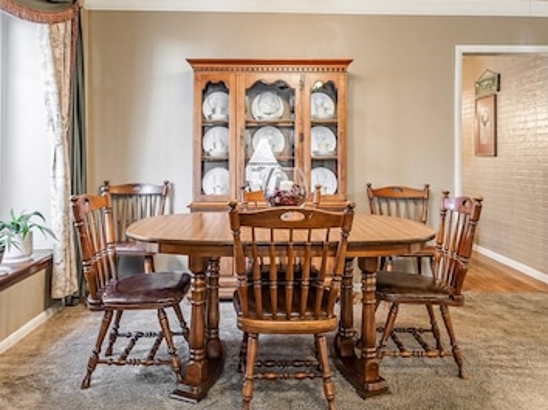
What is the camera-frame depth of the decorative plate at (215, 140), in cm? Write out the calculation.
Edge pixels: (216, 126), (216, 158)
Real span across the view ≈ 26.0 cm
Span in pixels = 158 - 126 = 32 px
Focal length ≈ 510 px
Depth = focal length * real span / span in pixels = 510 * 26.0 / 32 = 414.4 cm
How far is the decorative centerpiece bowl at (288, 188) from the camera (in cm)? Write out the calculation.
Edge pixels: (264, 188), (307, 188)
Real span across the view ≈ 22.1 cm
Span in pixels = 307 - 264 = 43 px
Depth = focal length * real span / span in pixels = 510 * 22.1 / 43 = 262.1 cm
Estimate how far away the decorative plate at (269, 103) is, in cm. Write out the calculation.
Edge pixels: (251, 105), (284, 105)
Real span across the view ≈ 27.2 cm
Span in pixels = 284 - 251 = 33 px
Depth = focal length * real span / span in pixels = 510 * 27.2 / 33 = 420.4 cm
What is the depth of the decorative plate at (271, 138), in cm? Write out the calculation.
Edge pixels: (251, 140), (287, 140)
Real span across the view ≈ 28.4 cm
Span in pixels = 287 - 251 = 36 px
Depth = focal length * real span / span in pixels = 510 * 28.4 / 36 = 402.3 cm
